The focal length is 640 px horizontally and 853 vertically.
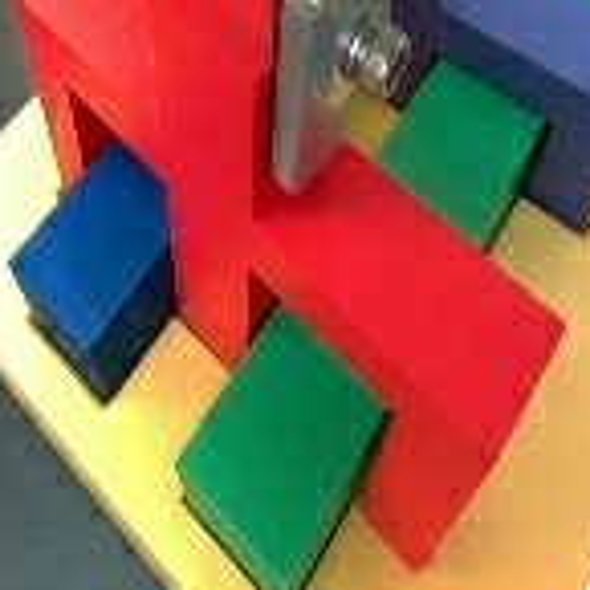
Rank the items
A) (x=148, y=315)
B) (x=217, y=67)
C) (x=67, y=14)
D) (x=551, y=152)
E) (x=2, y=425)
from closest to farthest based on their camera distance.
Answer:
(x=217, y=67), (x=67, y=14), (x=148, y=315), (x=551, y=152), (x=2, y=425)

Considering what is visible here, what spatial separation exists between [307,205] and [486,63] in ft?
0.301

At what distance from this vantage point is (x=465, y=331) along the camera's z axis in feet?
0.478

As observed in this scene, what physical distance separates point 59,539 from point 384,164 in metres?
0.157

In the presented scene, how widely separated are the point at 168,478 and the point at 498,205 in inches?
4.60

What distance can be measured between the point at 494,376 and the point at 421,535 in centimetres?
4.7

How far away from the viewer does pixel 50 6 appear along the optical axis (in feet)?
0.584

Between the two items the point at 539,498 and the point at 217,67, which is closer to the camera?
the point at 217,67

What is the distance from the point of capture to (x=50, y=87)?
198 millimetres

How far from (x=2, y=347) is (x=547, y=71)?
187 millimetres

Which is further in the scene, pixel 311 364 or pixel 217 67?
pixel 311 364

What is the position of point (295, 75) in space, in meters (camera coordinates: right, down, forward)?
(0.000, -0.032, 0.120)

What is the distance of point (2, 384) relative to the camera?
0.257 meters

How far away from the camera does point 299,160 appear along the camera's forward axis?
135 mm

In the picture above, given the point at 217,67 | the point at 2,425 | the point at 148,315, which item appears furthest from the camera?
the point at 2,425

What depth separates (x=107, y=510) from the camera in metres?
0.225

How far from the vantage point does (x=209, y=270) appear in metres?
0.183

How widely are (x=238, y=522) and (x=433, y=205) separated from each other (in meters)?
0.093

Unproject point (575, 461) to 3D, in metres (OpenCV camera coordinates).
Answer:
(0.080, 0.036, 0.199)

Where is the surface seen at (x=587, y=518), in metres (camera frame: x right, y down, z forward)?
(0.081, 0.046, 0.193)

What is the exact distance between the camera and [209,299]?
7.57 inches

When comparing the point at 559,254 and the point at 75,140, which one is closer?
the point at 75,140

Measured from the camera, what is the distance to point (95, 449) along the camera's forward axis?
0.193 metres
